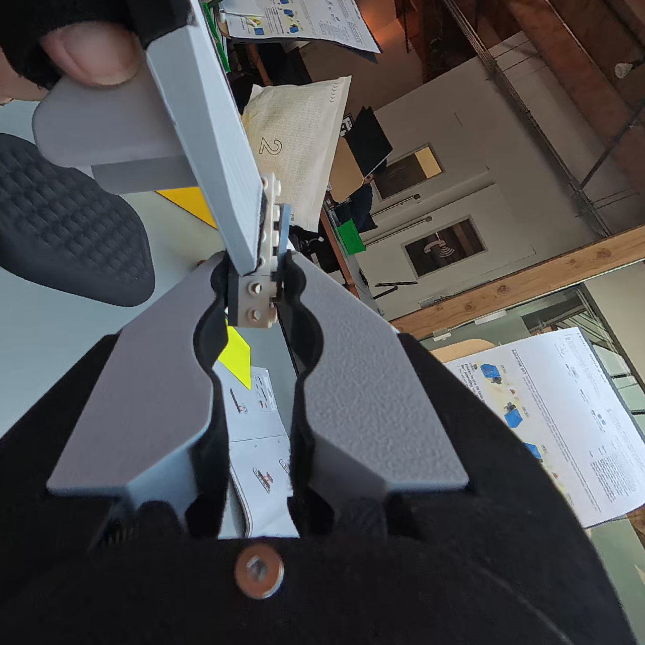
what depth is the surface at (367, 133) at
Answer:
2.18 m or so.
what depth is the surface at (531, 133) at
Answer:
4.85 m or so.
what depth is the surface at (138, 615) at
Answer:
0.05 m or so.
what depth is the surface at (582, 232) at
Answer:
4.63 m or so.
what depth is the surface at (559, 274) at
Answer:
2.89 m or so.
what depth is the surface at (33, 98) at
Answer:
0.13 m or so.
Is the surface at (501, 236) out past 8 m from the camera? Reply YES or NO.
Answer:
NO
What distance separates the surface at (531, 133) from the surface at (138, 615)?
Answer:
It comes to 5.79 m.
